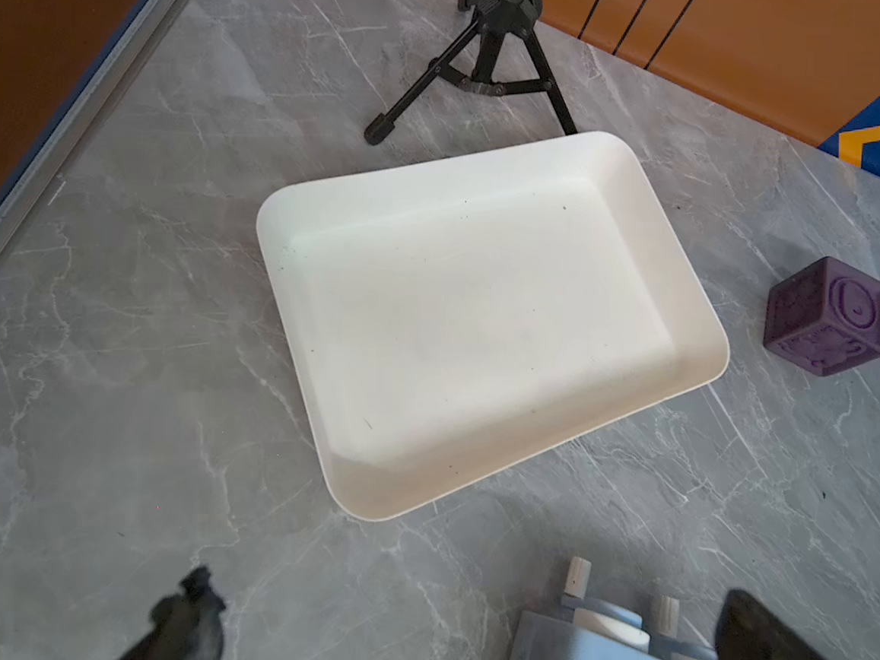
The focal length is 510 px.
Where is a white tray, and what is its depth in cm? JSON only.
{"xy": [492, 301], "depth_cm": 35.6}
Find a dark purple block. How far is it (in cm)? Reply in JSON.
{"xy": [827, 323], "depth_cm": 36.0}
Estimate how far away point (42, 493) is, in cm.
25.7
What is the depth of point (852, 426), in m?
0.400
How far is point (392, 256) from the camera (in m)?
0.349
